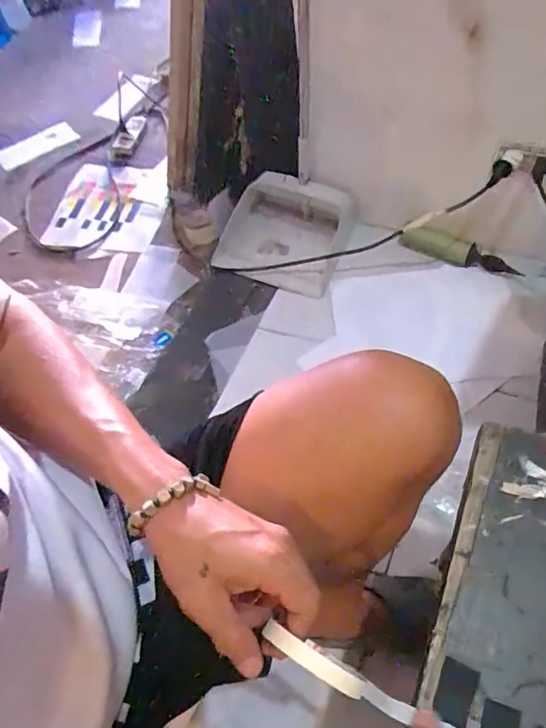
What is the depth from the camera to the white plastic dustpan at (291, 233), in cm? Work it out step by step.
Edges: (234, 208), (346, 247)
True size across the line of sight ~ 26.2 cm
Apparent size = sqrt((346 - 234)**2 + (247 - 208)**2) = 119 px
Focal length ~ 490 px
Distance from the camera = focal length * true size / apparent size = 490 * 26.2 / 119 = 107.9 cm
